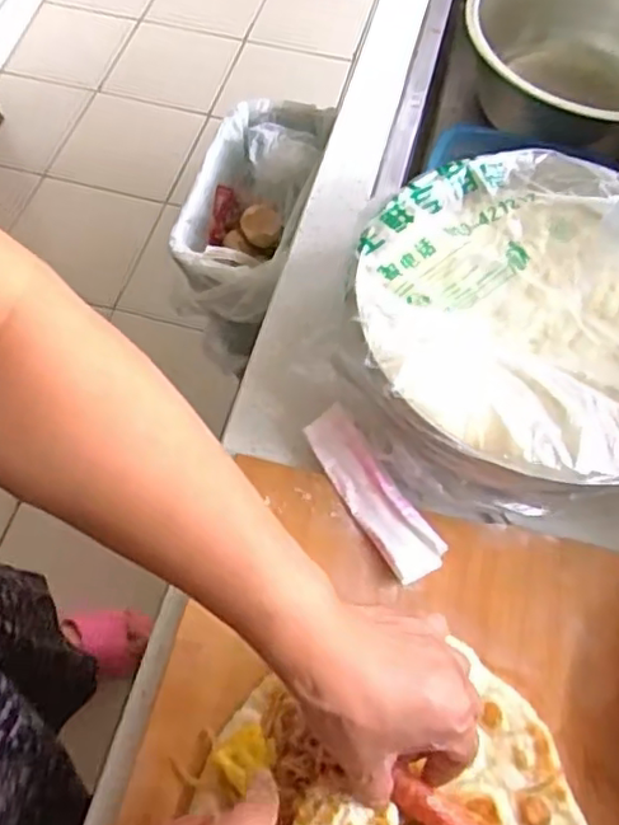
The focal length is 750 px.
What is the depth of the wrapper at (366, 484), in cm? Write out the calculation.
Endpoints: (314, 420), (432, 573)
Physical span: about 13.6 cm
Span in pixels = sqrt((432 - 314)^2 + (573 - 420)^2) = 193 px
Distance = focal length * physical span / span in pixels = 750 * 13.6 / 193 = 52.8 cm
